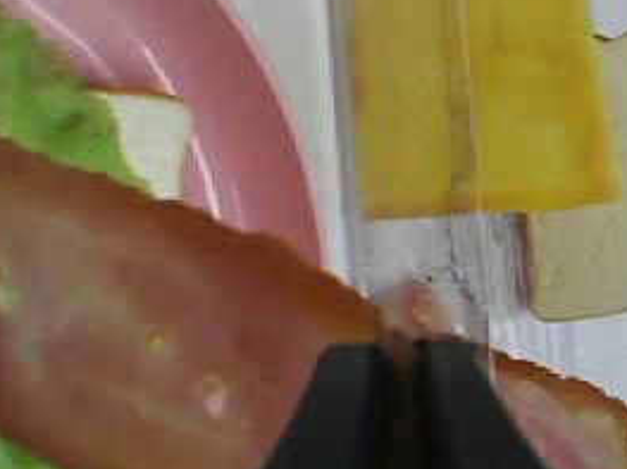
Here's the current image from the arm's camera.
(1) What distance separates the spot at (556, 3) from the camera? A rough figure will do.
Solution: About 31 centimeters.
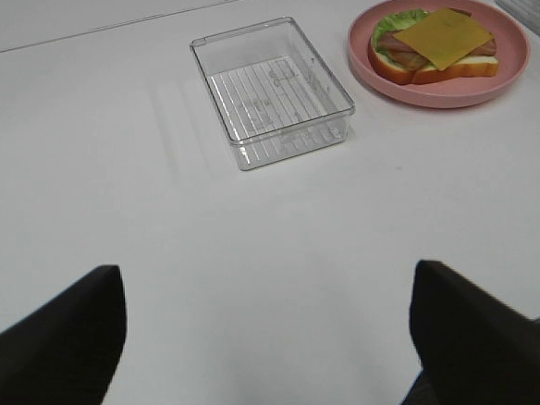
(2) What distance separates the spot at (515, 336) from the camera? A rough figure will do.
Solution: About 8 centimeters.
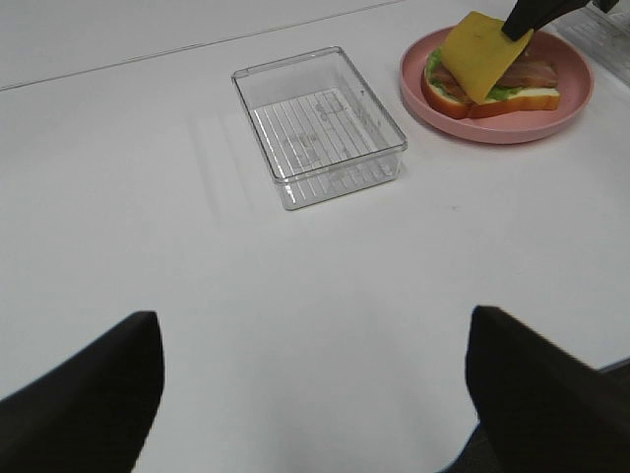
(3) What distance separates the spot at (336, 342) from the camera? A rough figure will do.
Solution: About 38 centimeters.
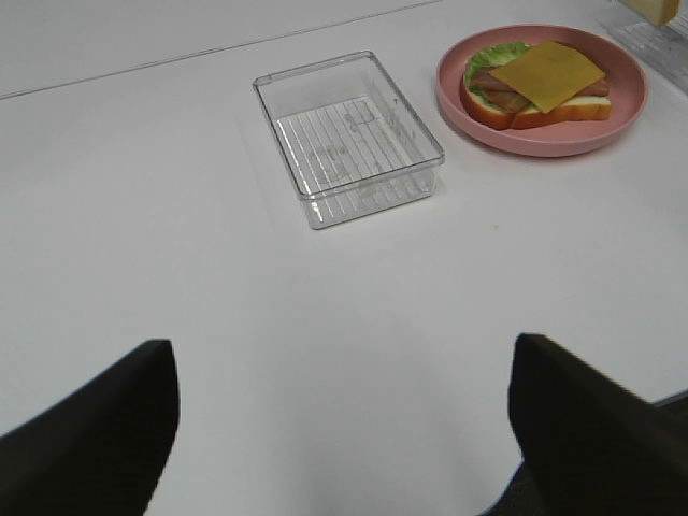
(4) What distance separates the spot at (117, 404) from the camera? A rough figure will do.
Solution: About 9 centimeters.
